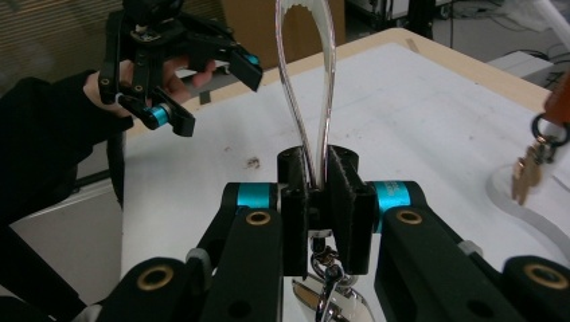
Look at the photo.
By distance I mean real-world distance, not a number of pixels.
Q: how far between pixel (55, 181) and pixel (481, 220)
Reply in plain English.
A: The distance separating pixel (55, 181) and pixel (481, 220) is roughly 0.470m.
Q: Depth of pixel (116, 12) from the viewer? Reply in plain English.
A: Seen from the camera, pixel (116, 12) lies at a depth of 0.249m.
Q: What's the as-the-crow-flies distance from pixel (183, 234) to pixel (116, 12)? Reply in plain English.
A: The direct distance between pixel (183, 234) and pixel (116, 12) works out to 0.220m.
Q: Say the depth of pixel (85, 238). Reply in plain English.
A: Looking through the camera, pixel (85, 238) is about 1.286m away.
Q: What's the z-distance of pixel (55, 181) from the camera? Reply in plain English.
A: In camera coordinates, pixel (55, 181) has a depth of 0.355m.
